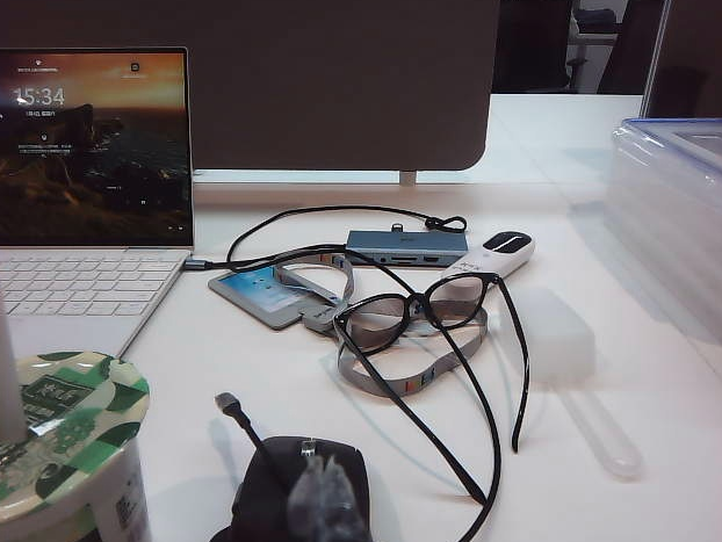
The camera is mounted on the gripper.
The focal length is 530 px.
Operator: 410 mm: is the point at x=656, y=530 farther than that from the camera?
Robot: no
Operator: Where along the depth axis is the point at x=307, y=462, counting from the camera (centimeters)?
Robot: 25 cm
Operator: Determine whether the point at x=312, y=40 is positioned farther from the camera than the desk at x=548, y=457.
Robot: yes
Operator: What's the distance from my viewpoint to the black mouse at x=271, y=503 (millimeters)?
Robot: 225 mm
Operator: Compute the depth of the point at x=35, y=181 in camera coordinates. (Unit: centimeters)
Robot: 54 cm
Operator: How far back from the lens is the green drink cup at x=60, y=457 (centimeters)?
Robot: 18 cm
